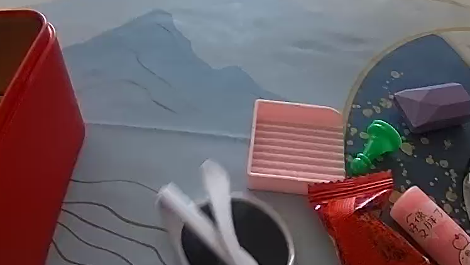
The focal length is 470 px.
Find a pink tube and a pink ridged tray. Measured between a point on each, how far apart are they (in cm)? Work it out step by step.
Pink tube: pixel (445, 248), depth ≈ 17.1 cm
Pink ridged tray: pixel (297, 147), depth ≈ 20.1 cm
Offset in the image plane ≈ 6.9 cm
Depth offset = 20.1 - 17.1 = 3.0 cm
Distance = √(offset in the image plane² + depth offset²) = √(6.9² + 3.0²) = 7.5 cm
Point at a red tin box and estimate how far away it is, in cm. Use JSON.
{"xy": [2, 179], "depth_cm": 13.6}
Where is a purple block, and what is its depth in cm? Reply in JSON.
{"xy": [432, 103], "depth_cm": 20.9}
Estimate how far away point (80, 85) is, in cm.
22.6
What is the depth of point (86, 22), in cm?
25.4
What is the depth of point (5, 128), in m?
0.14
